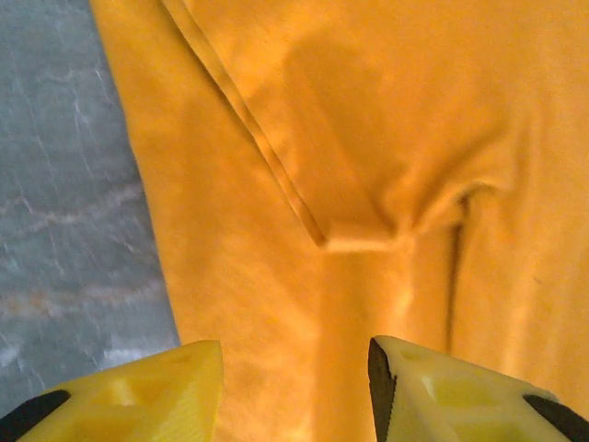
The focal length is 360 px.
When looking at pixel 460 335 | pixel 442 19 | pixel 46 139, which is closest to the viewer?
pixel 46 139

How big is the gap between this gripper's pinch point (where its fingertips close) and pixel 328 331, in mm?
67

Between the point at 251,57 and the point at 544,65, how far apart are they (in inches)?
4.86

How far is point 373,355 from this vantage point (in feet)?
0.284

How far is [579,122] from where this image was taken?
0.164 meters

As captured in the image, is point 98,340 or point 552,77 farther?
point 552,77

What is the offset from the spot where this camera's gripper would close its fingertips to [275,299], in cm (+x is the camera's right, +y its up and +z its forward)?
(-0.7, 0.3, 5.3)

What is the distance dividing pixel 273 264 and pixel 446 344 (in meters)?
0.101

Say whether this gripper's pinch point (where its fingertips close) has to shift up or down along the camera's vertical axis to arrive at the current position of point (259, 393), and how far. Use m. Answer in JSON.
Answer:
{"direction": "down", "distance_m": 0.041}

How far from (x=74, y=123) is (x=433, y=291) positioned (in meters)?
0.157

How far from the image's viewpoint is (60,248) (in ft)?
0.391

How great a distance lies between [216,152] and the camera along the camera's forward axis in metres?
0.124

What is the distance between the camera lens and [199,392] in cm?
7.8

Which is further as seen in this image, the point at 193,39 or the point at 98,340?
the point at 98,340

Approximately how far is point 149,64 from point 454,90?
11.2 centimetres

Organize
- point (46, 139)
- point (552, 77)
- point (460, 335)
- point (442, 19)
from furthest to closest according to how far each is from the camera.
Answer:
1. point (460, 335)
2. point (552, 77)
3. point (442, 19)
4. point (46, 139)

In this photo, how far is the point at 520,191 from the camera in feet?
0.543

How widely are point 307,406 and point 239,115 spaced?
0.436ft

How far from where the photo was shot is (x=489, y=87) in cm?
14.5

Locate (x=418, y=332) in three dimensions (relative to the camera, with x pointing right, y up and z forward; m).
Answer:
(0.061, -0.053, 0.172)

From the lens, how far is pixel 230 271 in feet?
0.452

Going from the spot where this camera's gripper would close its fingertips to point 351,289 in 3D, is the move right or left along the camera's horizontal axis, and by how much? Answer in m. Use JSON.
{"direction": "right", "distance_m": 0.025}

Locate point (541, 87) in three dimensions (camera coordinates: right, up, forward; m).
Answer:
(0.107, 0.057, 0.152)

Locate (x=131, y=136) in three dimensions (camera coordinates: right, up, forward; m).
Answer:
(-0.051, 0.027, 0.115)

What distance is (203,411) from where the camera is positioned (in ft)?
0.265

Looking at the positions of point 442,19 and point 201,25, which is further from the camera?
point 442,19

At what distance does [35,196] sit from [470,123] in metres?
0.161
